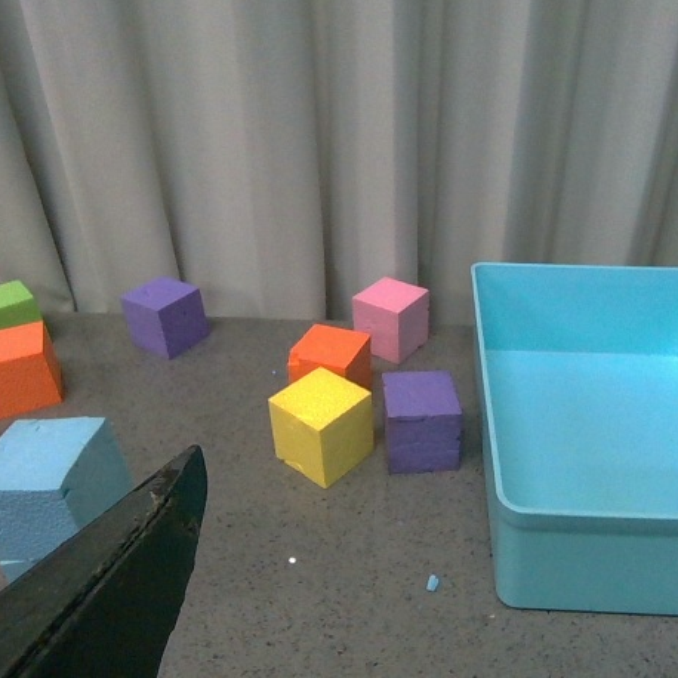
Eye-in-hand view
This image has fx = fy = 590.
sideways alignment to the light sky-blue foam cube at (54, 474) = 19 centimeters left
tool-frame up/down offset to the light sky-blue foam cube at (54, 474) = 16 centimeters down
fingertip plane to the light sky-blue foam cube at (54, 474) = 16 centimeters
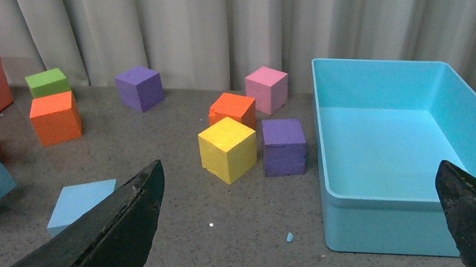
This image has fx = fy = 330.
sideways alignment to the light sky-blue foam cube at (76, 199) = 22 centimeters left
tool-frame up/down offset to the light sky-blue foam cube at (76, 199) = 22 centimeters down
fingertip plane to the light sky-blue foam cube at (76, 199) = 19 centimeters
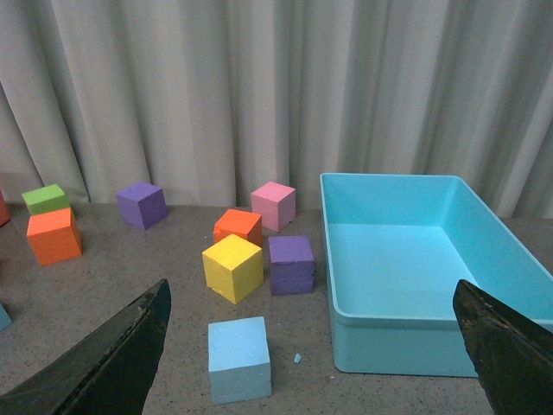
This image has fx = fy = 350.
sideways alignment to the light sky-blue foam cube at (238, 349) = 5 centimeters left
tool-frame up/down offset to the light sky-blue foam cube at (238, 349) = 22 centimeters down
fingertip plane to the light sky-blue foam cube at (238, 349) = 15 centimeters
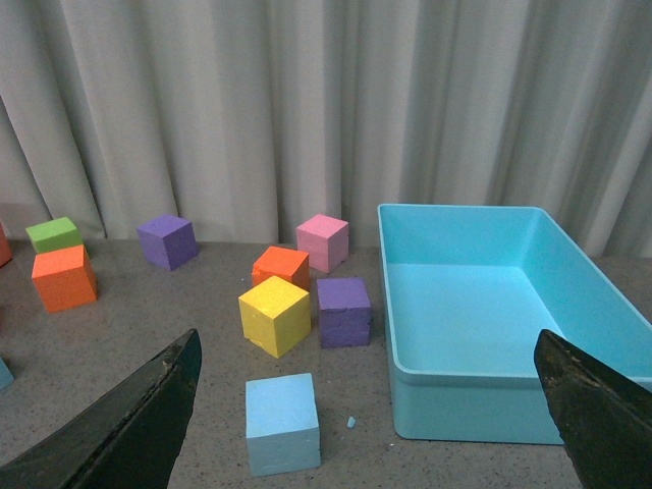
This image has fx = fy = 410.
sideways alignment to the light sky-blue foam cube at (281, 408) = 5 centimeters left
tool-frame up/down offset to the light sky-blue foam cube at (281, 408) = 22 centimeters down
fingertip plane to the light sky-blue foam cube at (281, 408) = 16 centimeters
